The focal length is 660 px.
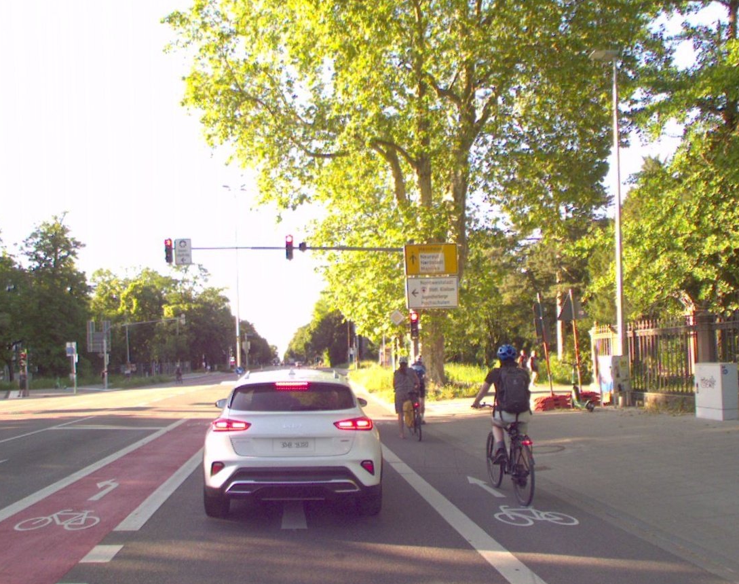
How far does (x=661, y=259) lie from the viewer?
17284 mm

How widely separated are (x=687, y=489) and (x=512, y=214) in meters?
15.9

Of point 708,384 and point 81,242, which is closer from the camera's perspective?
point 708,384

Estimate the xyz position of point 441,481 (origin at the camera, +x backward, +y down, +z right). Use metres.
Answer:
(-8.56, 2.45, 0.89)

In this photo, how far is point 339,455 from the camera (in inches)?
240

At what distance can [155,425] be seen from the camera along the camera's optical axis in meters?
16.2

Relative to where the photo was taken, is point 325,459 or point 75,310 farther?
point 75,310

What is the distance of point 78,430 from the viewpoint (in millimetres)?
15086

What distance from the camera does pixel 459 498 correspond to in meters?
7.46

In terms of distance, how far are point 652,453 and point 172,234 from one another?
1731 cm

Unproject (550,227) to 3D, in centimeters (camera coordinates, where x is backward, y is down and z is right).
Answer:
(-2911, -254, 731)

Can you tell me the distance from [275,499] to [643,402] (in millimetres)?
12654

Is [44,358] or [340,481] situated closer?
[340,481]

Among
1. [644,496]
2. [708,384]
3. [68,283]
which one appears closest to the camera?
[644,496]

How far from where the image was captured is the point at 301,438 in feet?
19.9

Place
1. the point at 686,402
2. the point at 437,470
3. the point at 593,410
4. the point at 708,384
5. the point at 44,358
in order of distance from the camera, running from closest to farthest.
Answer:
the point at 437,470 → the point at 708,384 → the point at 686,402 → the point at 593,410 → the point at 44,358

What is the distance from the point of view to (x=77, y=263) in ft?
251

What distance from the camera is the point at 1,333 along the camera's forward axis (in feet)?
191

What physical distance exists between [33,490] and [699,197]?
1596cm

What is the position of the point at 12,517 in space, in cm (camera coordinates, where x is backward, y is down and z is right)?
(-627, 231, -374)

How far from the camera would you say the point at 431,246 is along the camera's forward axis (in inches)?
906

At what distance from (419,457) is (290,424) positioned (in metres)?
5.04

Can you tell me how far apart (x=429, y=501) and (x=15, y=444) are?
930 cm
